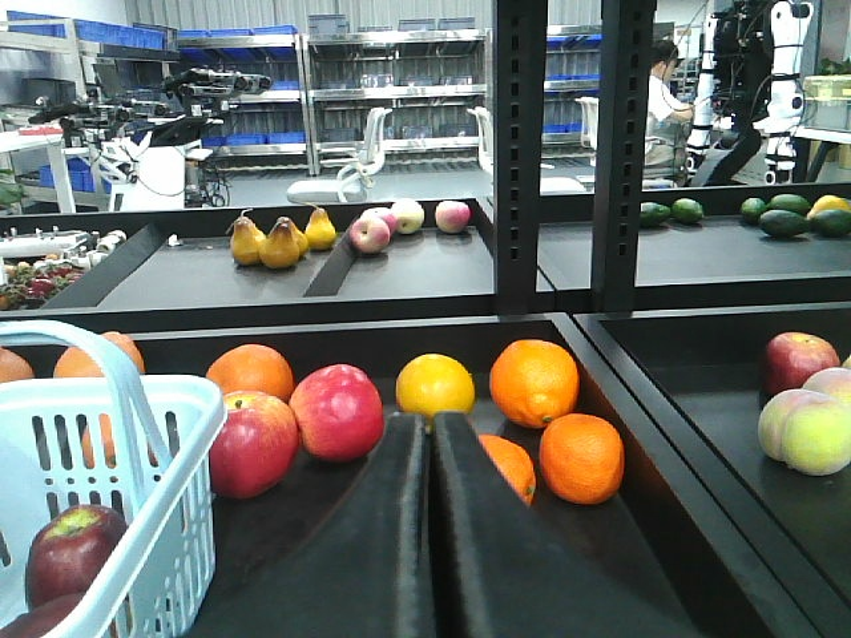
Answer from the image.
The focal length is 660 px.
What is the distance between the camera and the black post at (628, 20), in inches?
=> 28.1
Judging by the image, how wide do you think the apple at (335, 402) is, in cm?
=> 7.8
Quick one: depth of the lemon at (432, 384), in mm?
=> 654
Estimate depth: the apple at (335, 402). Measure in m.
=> 0.609
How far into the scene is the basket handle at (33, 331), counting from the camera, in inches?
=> 14.3
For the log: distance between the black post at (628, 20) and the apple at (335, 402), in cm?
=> 51.0
